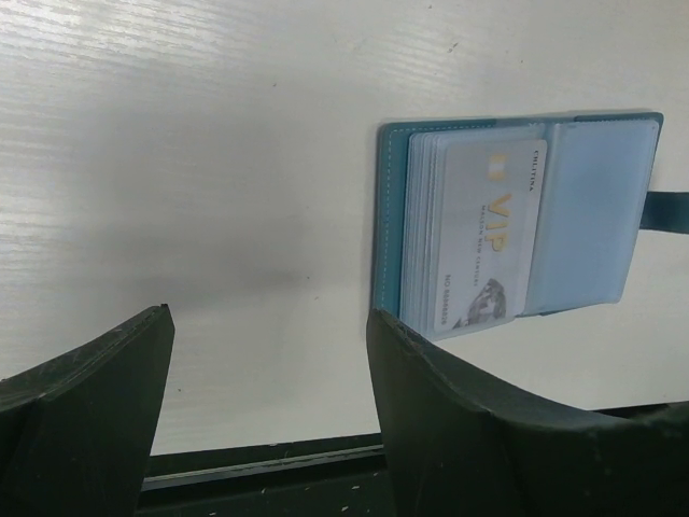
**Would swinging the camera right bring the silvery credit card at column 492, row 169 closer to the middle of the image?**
yes

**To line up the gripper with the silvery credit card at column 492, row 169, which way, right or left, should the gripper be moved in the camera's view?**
right

